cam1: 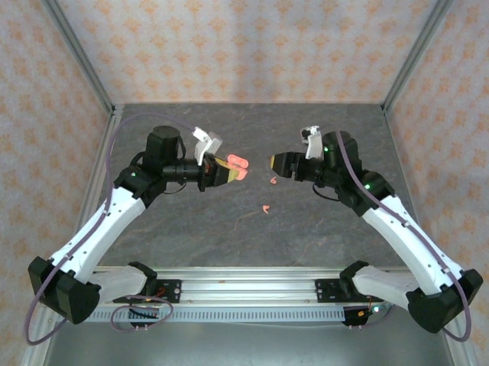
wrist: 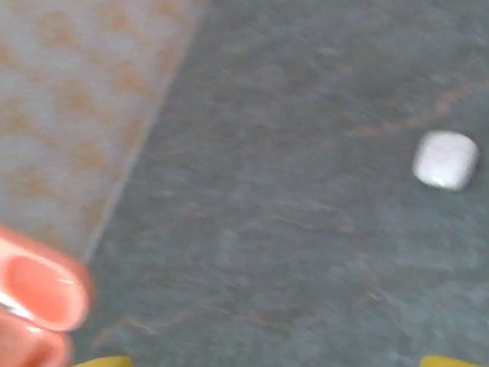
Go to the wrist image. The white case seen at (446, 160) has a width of 5 cm.
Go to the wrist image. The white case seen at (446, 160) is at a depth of 40 cm.
